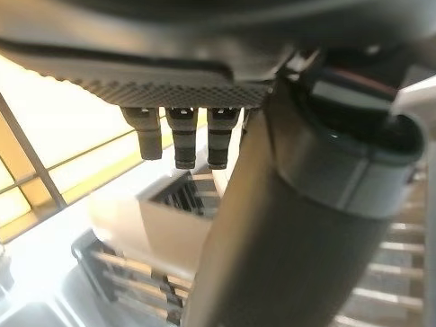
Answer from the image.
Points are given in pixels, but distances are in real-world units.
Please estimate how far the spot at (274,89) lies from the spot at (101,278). 34.6 cm
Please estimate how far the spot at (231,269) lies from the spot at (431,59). 5.9 cm
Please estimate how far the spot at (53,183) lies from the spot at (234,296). 46.4 cm
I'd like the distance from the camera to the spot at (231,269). 6.8 cm
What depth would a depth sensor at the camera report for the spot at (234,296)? 6.9 cm
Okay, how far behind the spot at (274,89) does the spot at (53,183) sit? 38.2 cm
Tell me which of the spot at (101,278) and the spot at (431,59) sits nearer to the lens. the spot at (431,59)
